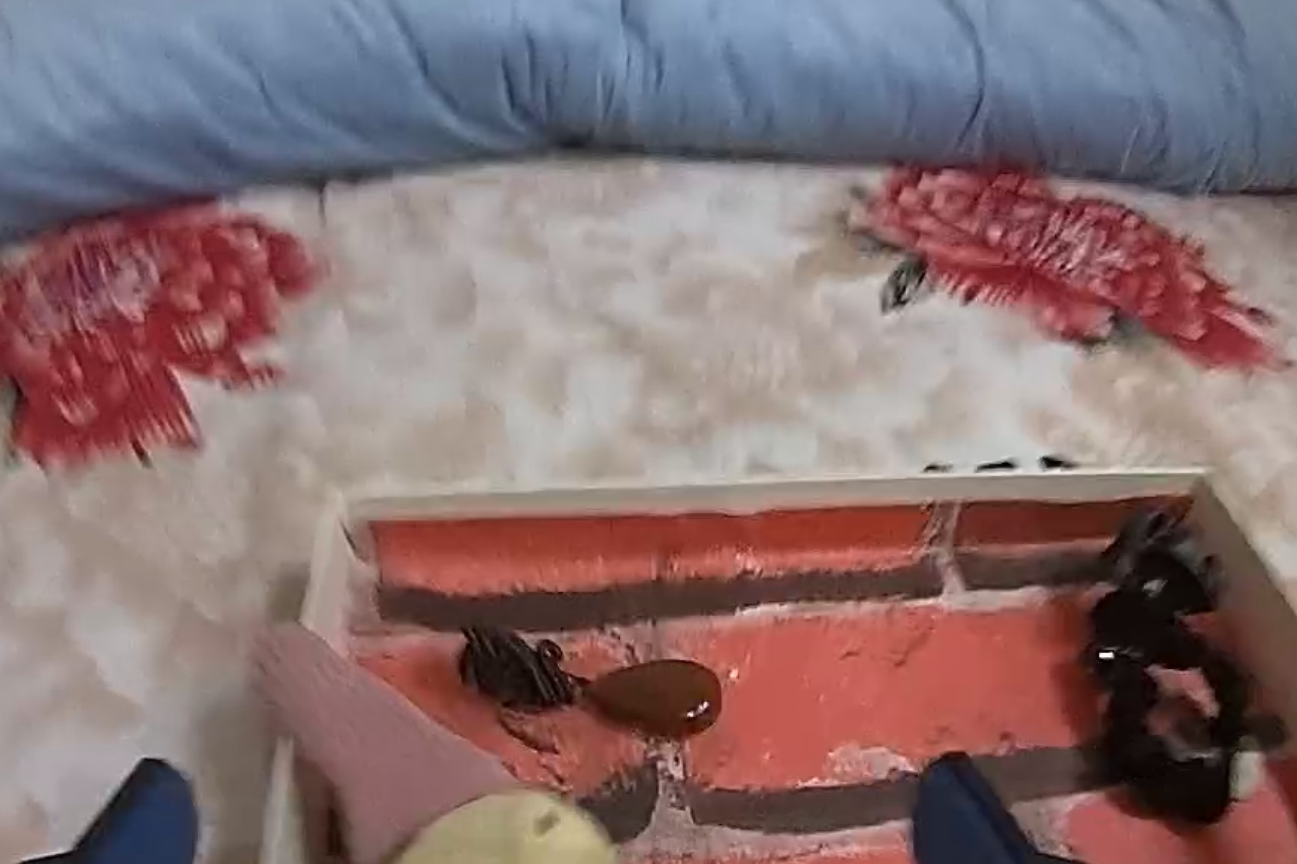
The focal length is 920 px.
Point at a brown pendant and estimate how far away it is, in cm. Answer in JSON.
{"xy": [661, 699], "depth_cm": 25.8}
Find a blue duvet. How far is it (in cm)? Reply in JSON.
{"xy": [494, 34], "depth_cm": 51.8}
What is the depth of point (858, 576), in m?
0.302
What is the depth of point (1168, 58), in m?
0.536
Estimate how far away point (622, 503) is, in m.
0.292
